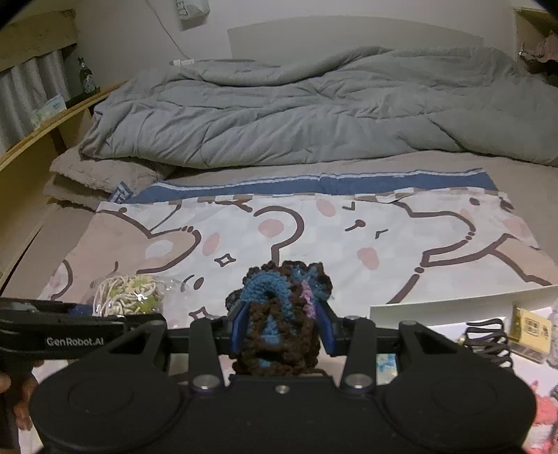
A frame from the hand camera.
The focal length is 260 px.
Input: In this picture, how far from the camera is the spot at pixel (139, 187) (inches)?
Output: 25
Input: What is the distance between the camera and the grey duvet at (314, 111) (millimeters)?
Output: 625
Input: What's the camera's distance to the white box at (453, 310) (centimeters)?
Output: 25
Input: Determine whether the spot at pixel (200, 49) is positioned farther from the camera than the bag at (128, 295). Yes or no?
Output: Yes
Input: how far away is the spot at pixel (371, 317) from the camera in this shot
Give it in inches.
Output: 10
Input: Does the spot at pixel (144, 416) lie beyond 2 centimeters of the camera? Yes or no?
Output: Yes
